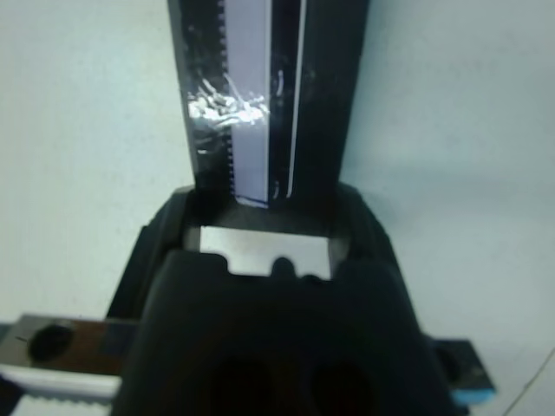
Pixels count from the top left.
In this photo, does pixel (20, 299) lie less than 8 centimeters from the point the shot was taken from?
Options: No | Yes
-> No
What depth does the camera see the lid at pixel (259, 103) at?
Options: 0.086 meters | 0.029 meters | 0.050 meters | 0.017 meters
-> 0.086 meters
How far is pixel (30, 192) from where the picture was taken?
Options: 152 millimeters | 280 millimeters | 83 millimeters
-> 152 millimeters
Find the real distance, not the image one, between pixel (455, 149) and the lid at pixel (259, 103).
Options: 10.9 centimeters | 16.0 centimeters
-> 10.9 centimeters
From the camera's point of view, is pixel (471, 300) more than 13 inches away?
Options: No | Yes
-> No
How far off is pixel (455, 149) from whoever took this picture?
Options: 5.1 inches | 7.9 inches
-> 5.1 inches
